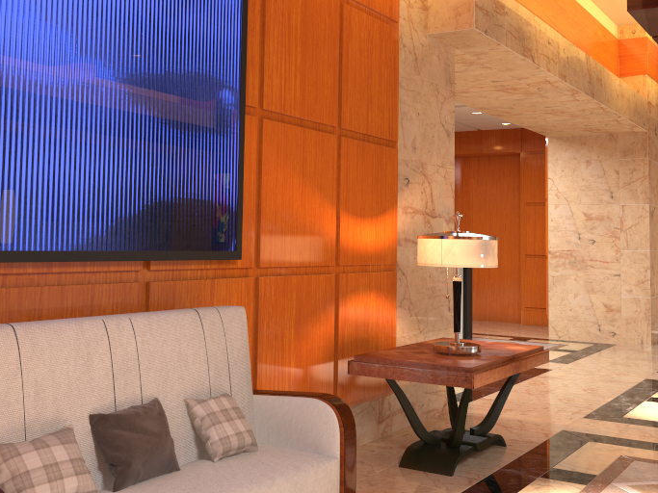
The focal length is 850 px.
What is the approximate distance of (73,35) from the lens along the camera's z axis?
3107 millimetres

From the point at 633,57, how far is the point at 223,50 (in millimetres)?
8789

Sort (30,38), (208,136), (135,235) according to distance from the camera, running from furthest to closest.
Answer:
(208,136) → (135,235) → (30,38)

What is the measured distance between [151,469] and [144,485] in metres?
0.09

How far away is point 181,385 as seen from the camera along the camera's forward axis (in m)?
3.31

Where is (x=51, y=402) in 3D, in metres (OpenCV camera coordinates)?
(-0.89, 0.50, 2.77)

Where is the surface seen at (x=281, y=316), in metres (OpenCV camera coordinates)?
(-0.25, 0.36, 4.46)

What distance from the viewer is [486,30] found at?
20.1 feet

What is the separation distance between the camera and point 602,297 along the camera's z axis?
37.8 ft

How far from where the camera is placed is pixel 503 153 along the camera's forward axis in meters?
13.6

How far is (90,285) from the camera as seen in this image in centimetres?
330

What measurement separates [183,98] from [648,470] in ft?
10.8

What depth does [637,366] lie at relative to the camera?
9195 millimetres

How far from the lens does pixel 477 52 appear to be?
6.68 meters

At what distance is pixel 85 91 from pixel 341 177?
2.07 meters

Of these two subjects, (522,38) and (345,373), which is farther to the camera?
(522,38)

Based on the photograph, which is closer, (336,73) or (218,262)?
(218,262)

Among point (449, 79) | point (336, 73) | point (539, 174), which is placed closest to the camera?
point (336, 73)

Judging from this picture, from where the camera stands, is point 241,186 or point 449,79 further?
point 449,79

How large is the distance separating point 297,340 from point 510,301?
9800 millimetres

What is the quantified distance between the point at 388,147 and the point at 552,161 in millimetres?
6922

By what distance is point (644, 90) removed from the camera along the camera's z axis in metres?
11.2

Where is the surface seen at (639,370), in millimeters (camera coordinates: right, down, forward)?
(3114, 1230, 8907)
